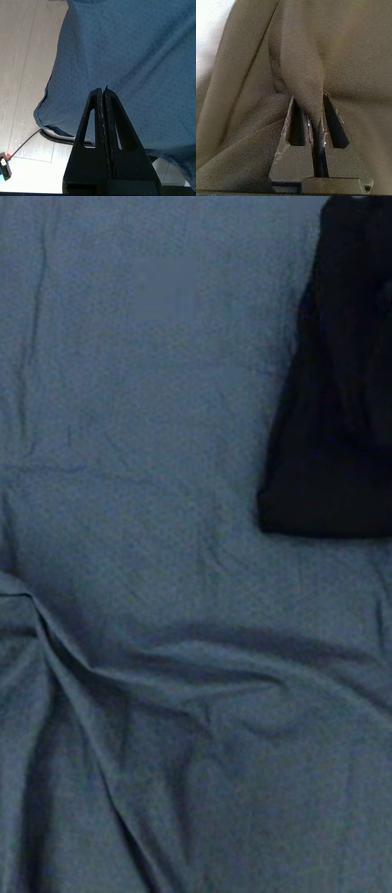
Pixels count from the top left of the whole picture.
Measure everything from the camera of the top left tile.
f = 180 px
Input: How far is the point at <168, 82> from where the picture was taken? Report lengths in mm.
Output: 255
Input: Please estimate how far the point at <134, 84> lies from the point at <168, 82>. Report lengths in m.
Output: 0.048
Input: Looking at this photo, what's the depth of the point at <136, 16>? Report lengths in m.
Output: 0.244
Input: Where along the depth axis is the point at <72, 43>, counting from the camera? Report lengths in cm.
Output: 27.1
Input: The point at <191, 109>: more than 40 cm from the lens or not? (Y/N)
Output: N
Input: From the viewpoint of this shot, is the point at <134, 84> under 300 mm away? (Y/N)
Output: Y
